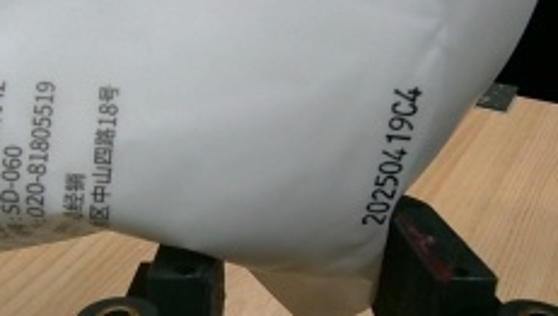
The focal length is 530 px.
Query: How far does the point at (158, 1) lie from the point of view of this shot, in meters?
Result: 0.065 m, roughly.
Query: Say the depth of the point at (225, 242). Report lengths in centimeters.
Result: Close to 7.3 cm.
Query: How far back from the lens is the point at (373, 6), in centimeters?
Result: About 6.8 cm.
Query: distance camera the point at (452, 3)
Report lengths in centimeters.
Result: 7.0 cm or so.
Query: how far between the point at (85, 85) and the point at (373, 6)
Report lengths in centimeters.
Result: Somewhere around 3.7 cm.
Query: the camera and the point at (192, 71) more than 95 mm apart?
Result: Nope
